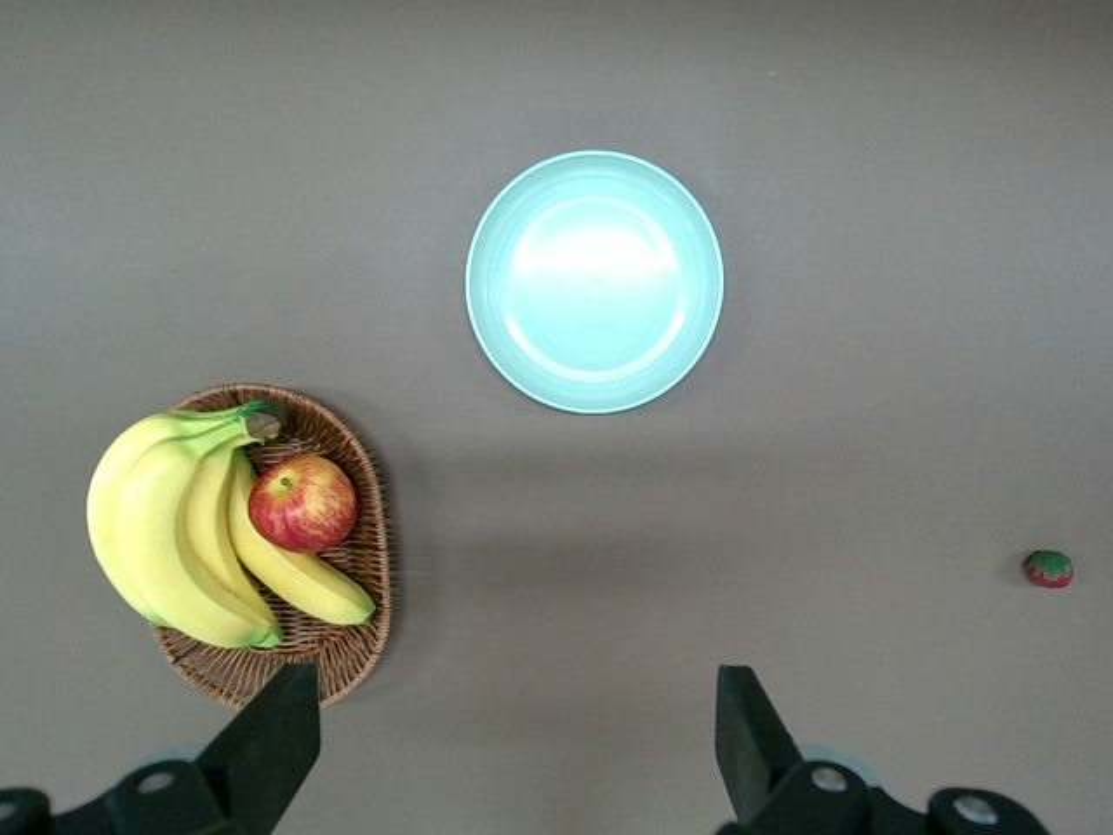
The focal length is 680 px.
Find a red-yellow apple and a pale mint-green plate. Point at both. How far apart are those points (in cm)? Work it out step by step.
Red-yellow apple: pixel (303, 500), depth ≈ 49.4 cm
Pale mint-green plate: pixel (593, 260), depth ≈ 52.9 cm
Difference in the image plane ≈ 28.3 cm
Depth difference = 52.9 - 49.4 = 3.5 cm
Total distance = √(difference in the image plane² + depth difference²) = √(28.3² + 3.5²) = 28.5 cm
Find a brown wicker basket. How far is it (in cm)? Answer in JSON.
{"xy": [345, 653], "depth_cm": 56.7}
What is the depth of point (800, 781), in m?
0.105
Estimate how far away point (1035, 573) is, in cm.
55.4
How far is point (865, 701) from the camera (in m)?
0.587
